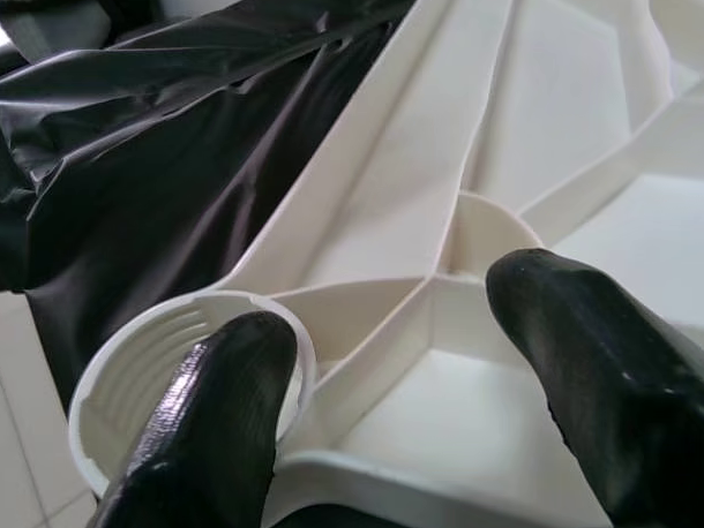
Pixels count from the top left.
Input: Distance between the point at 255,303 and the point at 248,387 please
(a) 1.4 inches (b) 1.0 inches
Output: (a)
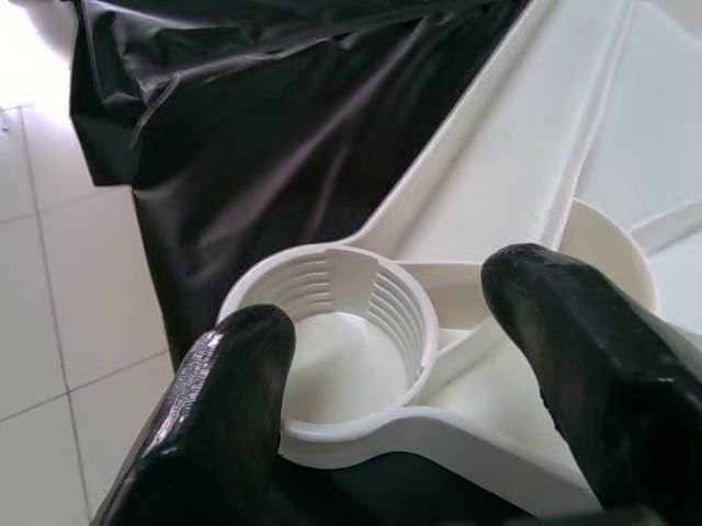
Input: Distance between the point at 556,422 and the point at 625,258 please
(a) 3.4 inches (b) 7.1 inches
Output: (a)
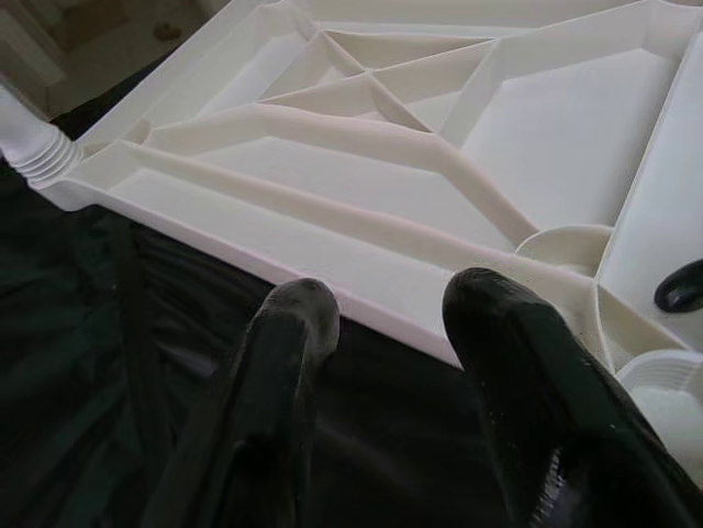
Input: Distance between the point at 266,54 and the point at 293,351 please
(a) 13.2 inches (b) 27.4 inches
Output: (a)
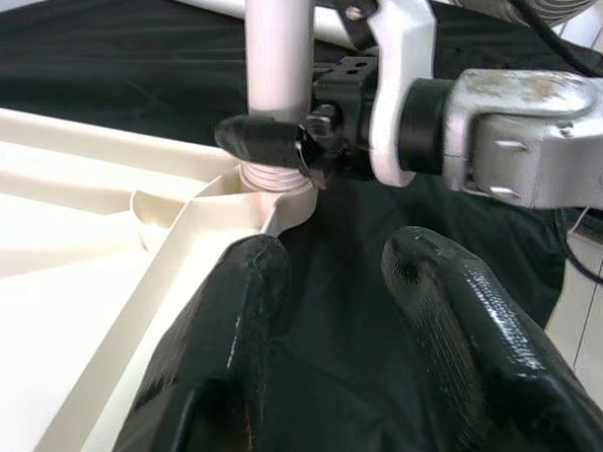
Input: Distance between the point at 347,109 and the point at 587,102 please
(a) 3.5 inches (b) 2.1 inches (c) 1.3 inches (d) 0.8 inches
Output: (a)
